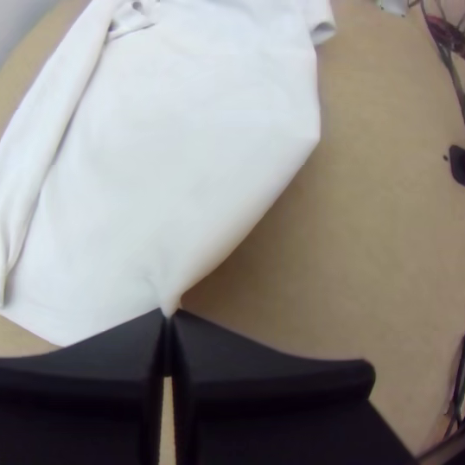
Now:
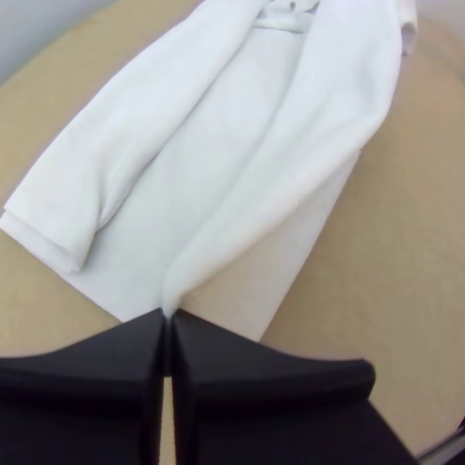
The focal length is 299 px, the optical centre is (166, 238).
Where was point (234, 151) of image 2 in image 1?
[97, 166]
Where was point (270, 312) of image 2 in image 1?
[144, 298]
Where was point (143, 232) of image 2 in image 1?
[40, 261]
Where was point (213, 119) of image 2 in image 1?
[77, 145]
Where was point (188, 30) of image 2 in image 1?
[49, 72]
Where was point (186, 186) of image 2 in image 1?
[63, 212]
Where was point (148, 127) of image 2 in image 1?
[31, 172]
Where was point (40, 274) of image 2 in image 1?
out of view
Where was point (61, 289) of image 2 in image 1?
[0, 324]
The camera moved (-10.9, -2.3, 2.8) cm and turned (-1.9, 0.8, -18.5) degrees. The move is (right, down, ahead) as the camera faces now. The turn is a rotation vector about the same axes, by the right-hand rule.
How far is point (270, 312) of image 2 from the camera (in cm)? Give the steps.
In image 1: (144, 298)
Lens distortion: too large to triangulate
Estimated depth: about 20.4 cm
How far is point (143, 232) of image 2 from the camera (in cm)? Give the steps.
In image 1: (40, 261)
Lens distortion: too large to triangulate
Estimated depth: about 24.8 cm
